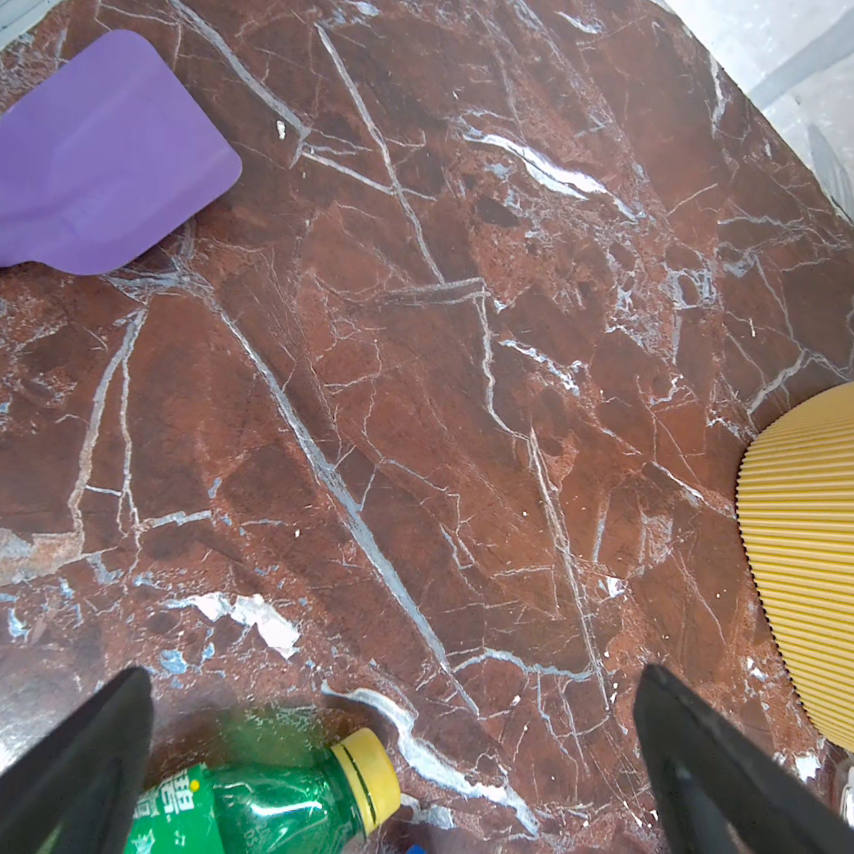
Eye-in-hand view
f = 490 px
Prompt: Supposing the image were spun a quarter turn twice, would the purple spatula at [108, 157] lie to the left or right of the green bottle at [247, 807]?
(a) left
(b) right
Response: (b)

Prompt: Which is nearer the right edge of the frame, the purple spatula at [108, 157] or the green bottle at [247, 807]?
(a) the purple spatula
(b) the green bottle
Response: (b)

Prompt: Suppose the wrist-camera picture is spun 180 degrees. Of the green bottle at [247, 807] or the purple spatula at [108, 157], which ends up closer to the image's bottom?
(a) the purple spatula
(b) the green bottle
Response: (a)

Prompt: Rotate this image 180 degrees: would the green bottle at [247, 807] then appear higher than the purple spatula at [108, 157]?
(a) yes
(b) no
Response: (a)

